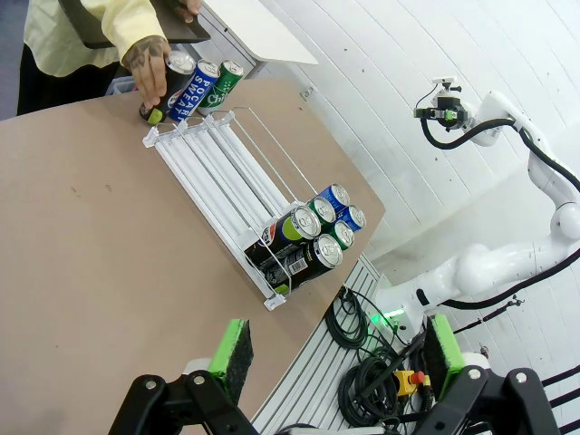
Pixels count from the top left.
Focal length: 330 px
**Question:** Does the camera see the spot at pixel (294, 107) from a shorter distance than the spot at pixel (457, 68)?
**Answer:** yes

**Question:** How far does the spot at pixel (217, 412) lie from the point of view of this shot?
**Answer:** In camera coordinates, the spot at pixel (217, 412) has a depth of 0.08 m.

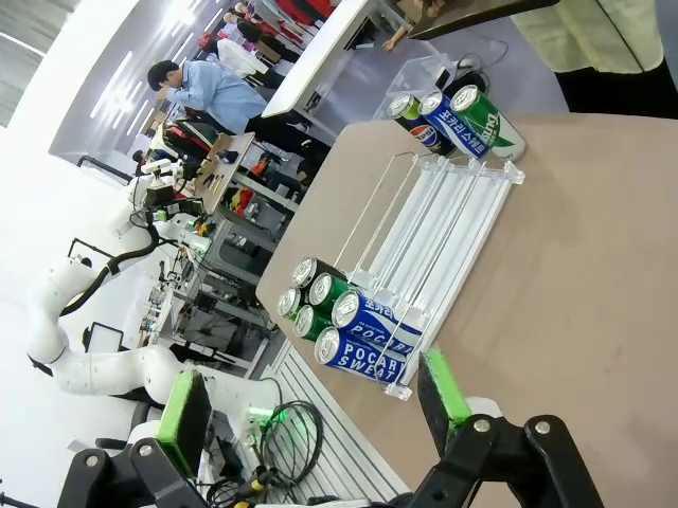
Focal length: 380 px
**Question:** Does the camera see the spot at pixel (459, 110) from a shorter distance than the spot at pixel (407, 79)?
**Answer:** yes

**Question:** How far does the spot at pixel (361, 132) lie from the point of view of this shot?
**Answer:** In camera coordinates, the spot at pixel (361, 132) has a depth of 1.03 m.

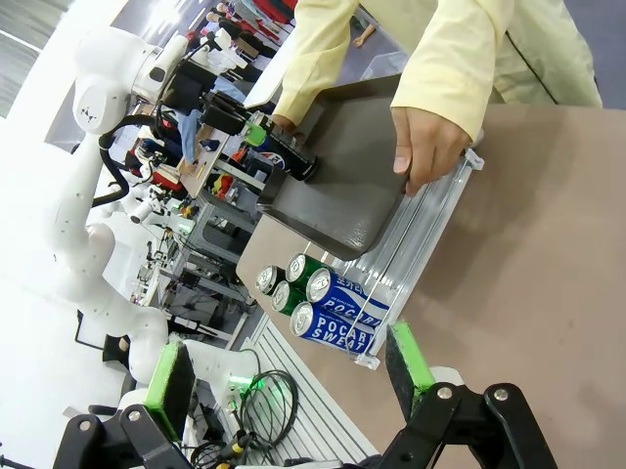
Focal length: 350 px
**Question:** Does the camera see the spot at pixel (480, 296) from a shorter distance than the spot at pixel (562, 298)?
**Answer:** no

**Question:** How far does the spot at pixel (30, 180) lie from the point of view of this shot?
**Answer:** In camera coordinates, the spot at pixel (30, 180) has a depth of 3.05 m.

